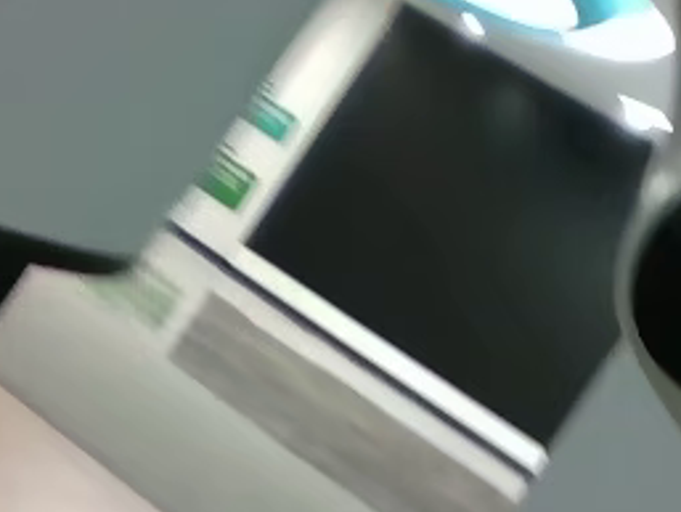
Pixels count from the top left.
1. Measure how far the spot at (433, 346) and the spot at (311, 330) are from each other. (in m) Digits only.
0.5
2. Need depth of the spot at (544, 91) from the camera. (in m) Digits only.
5.9
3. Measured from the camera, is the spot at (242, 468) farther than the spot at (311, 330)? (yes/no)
no
